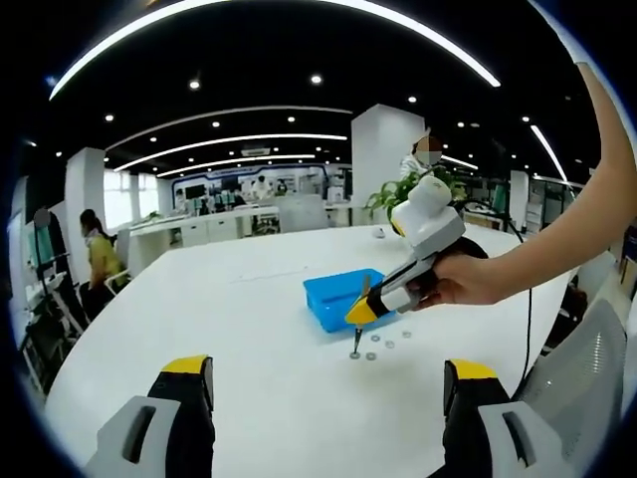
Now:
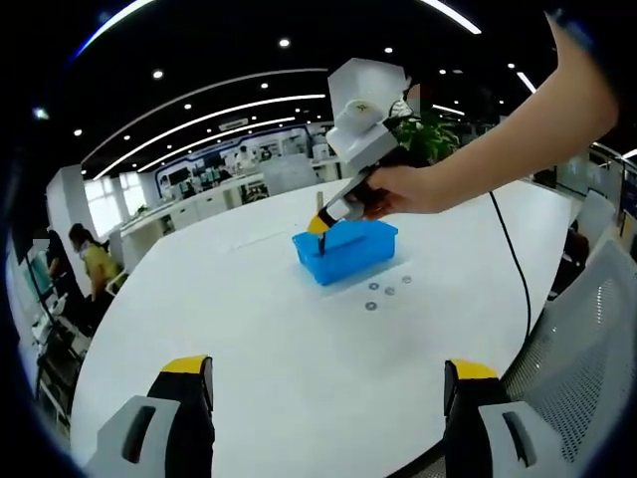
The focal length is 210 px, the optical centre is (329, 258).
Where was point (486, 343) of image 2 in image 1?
hidden
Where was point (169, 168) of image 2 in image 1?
[187, 181]
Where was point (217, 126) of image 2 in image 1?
[240, 151]
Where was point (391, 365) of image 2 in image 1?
[385, 412]
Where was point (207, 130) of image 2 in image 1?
[229, 153]
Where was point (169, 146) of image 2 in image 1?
[191, 159]
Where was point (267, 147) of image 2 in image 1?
[283, 181]
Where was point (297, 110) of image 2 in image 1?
[318, 148]
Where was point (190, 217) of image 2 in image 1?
[200, 236]
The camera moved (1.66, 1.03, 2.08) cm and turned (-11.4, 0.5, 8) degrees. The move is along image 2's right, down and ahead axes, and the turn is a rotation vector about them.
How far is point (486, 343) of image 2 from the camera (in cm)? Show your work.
Match in image 1: hidden, so can't triangulate
Depth by eye ≈ 18.6 cm
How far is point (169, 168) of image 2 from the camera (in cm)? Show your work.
Match in image 1: (187, 181)
Lens distortion: too large to triangulate
Depth by eye ≈ 385.6 cm
